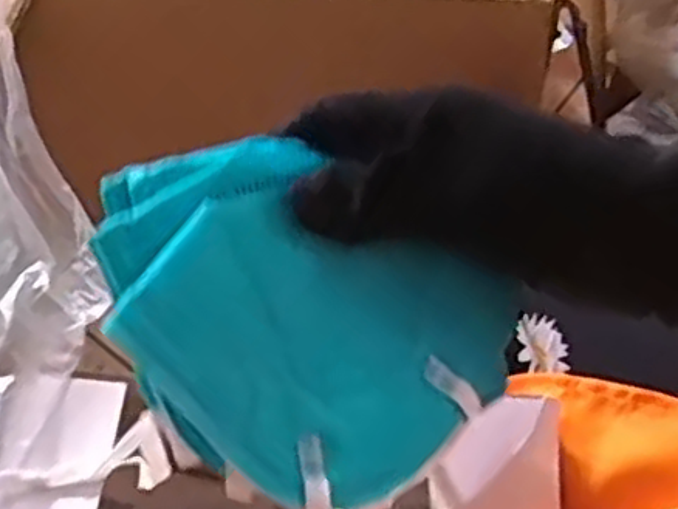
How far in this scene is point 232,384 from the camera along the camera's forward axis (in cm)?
28.5

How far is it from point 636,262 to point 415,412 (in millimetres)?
87

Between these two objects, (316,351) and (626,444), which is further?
(626,444)

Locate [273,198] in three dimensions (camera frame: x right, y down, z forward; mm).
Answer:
(-22, -19, 305)

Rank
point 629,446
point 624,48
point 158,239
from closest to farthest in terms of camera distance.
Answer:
1. point 158,239
2. point 629,446
3. point 624,48

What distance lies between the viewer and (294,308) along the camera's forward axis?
0.979ft

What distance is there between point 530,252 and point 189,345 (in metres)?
0.115

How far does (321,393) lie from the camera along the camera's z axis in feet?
0.972

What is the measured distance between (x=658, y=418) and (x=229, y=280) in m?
0.243

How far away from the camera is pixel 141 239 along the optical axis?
290 mm

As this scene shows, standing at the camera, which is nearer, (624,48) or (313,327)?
(313,327)

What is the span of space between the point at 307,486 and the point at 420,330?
0.205ft

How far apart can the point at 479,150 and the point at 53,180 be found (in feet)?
0.950

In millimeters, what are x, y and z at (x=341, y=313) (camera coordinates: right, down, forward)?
(1, 19, 303)

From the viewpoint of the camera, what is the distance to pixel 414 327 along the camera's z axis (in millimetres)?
309

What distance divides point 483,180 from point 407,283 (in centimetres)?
4.2

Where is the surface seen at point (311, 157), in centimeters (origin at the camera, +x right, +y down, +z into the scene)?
(-0.9, -3.3, 31.4)

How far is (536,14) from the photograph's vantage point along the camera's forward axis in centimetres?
52.6

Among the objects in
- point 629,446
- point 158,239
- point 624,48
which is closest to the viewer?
point 158,239

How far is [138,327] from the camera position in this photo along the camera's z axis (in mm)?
273

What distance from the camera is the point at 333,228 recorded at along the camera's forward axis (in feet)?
0.992

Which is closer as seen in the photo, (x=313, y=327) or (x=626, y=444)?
(x=313, y=327)

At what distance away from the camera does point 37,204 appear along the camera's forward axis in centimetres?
50.4
